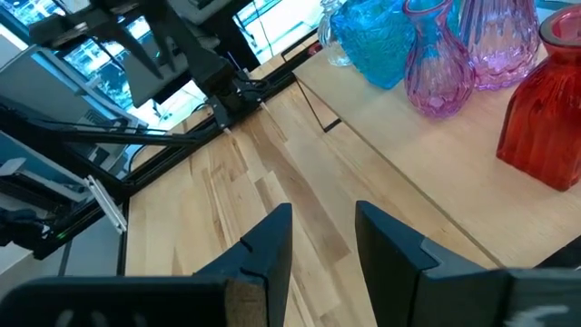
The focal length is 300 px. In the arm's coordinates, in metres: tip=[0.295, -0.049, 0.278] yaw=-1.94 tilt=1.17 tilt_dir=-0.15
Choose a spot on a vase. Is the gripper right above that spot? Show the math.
Vase: pixel (438, 66)
Spot straight below the gripper: below the picture
Offset right in the picture ≈ 0.084 m
Offset up in the picture ≈ 0.170 m
Picture right, in the arm's axes = (cos(yaw), sin(yaw)) = (cos(-1.94), sin(-1.94)) = (-0.361, -0.933)
Picture up, in the arm's axes = (-sin(yaw), cos(yaw)) = (0.933, -0.361)
Move = offset right · picture right + offset up · picture up = 0.084 · (-0.361, -0.933) + 0.170 · (0.933, -0.361) = (0.128, -0.140) m
New position = tip + move = (0.295, -0.049) + (0.128, -0.140) = (0.423, -0.189) m
Length of the move = √(0.128² + (-0.140)²) = 0.190 m
Lined up (within 0.02 m)? 0.190 ≥ 0.02, so no
